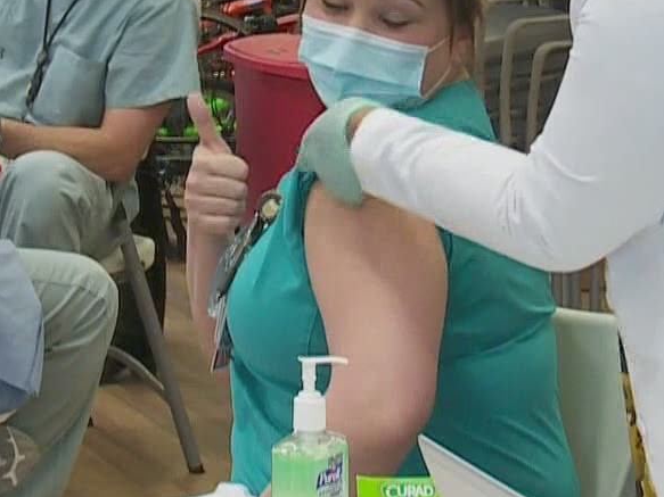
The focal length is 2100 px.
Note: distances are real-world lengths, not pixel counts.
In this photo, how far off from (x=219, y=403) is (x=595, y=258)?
9.88ft

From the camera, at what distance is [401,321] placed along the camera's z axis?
209 cm

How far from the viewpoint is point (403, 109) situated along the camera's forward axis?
2.23 m

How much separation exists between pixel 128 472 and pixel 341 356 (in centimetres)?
226

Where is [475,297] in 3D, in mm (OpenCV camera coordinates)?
(146, 50, 2176)

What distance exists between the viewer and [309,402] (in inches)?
72.4

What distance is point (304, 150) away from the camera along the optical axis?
2094mm

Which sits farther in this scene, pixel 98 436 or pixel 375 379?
pixel 98 436

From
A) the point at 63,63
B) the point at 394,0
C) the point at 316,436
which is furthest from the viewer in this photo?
the point at 63,63

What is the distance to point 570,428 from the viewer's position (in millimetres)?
2363

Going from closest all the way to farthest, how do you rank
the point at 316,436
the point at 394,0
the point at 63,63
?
the point at 316,436, the point at 394,0, the point at 63,63

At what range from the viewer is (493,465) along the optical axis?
2224 millimetres

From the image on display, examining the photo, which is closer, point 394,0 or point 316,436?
point 316,436

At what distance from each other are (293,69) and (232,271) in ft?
6.37

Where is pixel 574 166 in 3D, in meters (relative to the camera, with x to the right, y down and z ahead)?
(0.20, -0.07, 1.72)

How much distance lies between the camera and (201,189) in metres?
2.29

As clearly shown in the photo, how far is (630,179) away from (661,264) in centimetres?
11

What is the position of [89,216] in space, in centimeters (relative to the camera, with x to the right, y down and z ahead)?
(-46, -6, 399)

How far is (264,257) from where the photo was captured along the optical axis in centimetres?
223

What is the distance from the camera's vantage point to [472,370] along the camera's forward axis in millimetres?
2194

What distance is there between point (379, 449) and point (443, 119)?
38cm

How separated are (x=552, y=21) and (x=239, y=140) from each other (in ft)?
2.54
